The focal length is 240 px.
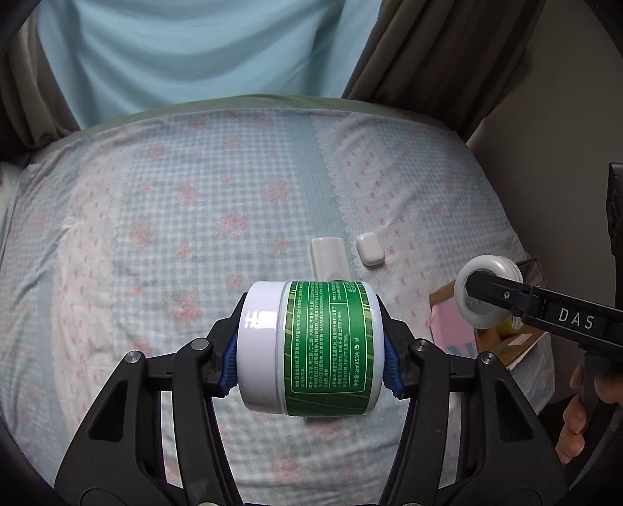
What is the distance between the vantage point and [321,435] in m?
0.261

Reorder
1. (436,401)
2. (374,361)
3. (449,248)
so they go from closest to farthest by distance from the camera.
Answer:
(436,401) < (374,361) < (449,248)

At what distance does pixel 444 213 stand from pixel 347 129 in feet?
1.036

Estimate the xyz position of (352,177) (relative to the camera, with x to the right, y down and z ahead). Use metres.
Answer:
(0.087, -0.131, 0.495)

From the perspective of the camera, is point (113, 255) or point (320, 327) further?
point (113, 255)

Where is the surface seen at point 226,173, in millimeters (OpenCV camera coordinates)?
(-165, -127, 435)

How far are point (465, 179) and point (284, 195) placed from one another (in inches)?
21.13

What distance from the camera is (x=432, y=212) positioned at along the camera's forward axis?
1.629 ft

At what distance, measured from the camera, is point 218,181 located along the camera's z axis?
16.67 inches

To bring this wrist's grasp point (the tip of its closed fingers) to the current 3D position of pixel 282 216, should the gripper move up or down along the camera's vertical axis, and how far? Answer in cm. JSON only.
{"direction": "up", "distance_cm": 7.3}

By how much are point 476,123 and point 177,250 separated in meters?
1.087

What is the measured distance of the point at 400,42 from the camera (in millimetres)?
504

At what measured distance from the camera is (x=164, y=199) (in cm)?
38.3

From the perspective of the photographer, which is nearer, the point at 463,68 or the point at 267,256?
the point at 267,256

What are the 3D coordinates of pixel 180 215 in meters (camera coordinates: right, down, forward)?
(-0.230, -0.042, 0.377)

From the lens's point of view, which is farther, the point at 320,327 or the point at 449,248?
the point at 449,248

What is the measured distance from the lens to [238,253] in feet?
1.214

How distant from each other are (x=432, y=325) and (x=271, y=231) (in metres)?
0.330

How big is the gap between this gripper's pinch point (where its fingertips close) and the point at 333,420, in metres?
0.275

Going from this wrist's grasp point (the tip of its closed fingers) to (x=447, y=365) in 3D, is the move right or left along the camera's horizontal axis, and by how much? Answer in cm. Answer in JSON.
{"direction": "right", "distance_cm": 4.5}

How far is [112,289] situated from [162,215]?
0.528ft

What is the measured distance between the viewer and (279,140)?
19.83 inches

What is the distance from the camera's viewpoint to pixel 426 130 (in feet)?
2.147

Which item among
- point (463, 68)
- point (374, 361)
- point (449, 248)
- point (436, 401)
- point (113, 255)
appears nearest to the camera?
point (436, 401)

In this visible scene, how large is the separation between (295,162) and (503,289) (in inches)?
17.50

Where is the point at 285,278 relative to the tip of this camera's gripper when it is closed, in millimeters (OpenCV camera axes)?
(-41, 27, 239)

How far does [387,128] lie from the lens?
1.995 feet
